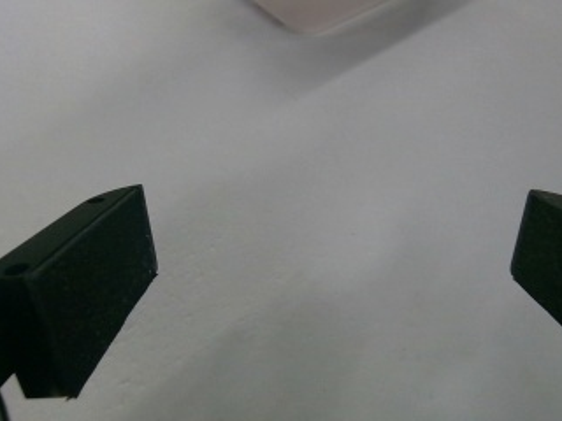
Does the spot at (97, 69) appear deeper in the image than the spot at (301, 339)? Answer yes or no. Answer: yes
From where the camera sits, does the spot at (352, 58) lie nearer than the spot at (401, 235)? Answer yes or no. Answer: no
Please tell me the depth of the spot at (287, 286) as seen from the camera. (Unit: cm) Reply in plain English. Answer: About 14.4 centimetres from the camera.
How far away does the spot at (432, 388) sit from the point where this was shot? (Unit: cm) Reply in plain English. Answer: Its depth is about 12.1 centimetres.
